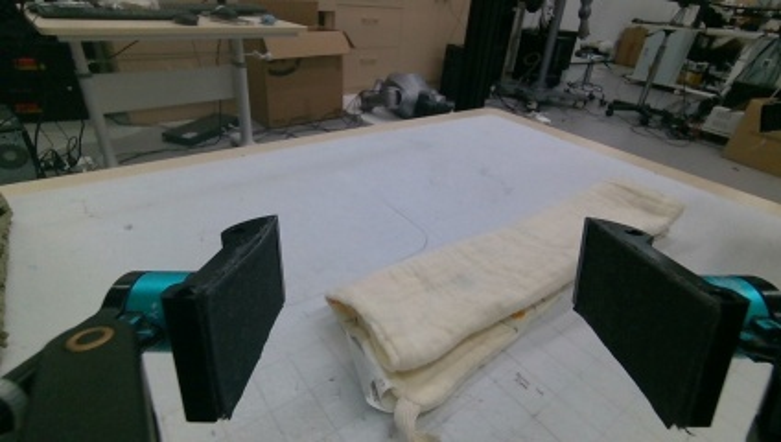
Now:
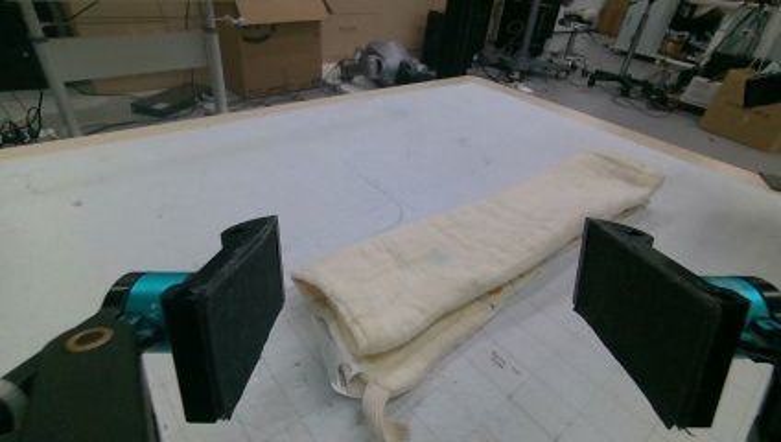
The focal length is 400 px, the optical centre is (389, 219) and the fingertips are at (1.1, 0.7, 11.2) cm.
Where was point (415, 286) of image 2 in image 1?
[442, 308]
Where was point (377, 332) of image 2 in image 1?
[407, 349]
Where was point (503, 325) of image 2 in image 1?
[527, 347]
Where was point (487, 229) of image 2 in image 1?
[509, 255]
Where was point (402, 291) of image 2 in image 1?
[430, 313]
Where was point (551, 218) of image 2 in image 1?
[571, 245]
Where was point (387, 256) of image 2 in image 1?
[415, 280]
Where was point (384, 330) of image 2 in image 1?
[414, 348]
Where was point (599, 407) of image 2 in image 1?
[622, 429]
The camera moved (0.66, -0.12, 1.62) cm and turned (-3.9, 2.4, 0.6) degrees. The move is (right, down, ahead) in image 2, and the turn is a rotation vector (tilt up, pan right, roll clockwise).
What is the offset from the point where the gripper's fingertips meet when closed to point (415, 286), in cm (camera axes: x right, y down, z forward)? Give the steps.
In image 1: (442, 308)
Lens distortion: small
With the camera's turn undone = (442, 308) rotated by (3.9, -2.4, -0.6) degrees = (425, 279)
Shift in x = 425 - 415 = 10 px
Pixels from centre = 425 - 389 = 36 px
Depth = (focal length * move right - pixels from centre * move ahead) / shift = (400 * 0.66 - 36 * 1.62) / 10 = (264 - 58.32) / 10 = 205.68 / 10 = 20.6 cm
Right of the camera = (x - centre x) * depth / focal length = (415 - 389) * 20.6 / 400 = 1.3 cm
Down from the camera = (y - centre y) * depth / focal length = (286 - 219) * 20.6 / 400 = 3.5 cm
Offset = (right, down, depth) - fingertips = (1.3, 3.5, 20.6) - (1.1, 0.7, 11.2) = (0.2, 2.8, 9.4) cm
Between the fingers? no
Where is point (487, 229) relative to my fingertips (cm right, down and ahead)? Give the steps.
In image 1: (509, 255)
Lens distortion: small
With the camera's turn undone = (509, 255) rotated by (3.9, -2.4, -0.6) degrees = (491, 226)
Shift in x = 491 - 487 = 4 px, too small to triangulate
Estimated depth ≈ 25.7 cm
Right of the camera = (x - centre x) * depth / focal length = (487 - 389) * 25.7 / 400 = 6.3 cm
Down from the camera = (y - centre y) * depth / focal length = (229 - 219) * 25.7 / 400 = 0.6 cm
Offset = (right, down, depth) - fingertips = (6.3, 0.6, 25.7) - (1.1, 0.7, 11.2) = (5.2, -0.1, 14.5) cm
Between the fingers? no
